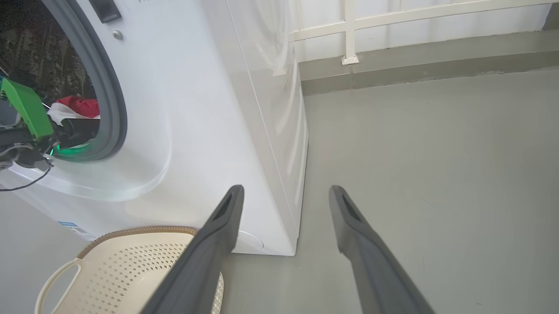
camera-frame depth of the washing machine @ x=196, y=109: 21 centimetres
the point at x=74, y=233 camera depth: 62 centimetres
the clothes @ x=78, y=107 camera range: 38 centimetres
